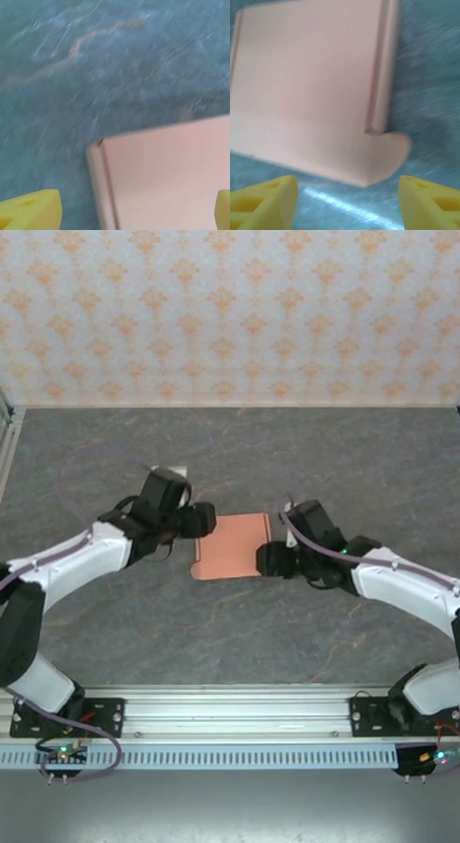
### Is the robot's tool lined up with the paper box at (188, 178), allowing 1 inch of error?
nope

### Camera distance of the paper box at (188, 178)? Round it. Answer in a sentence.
I'd estimate 7 inches.

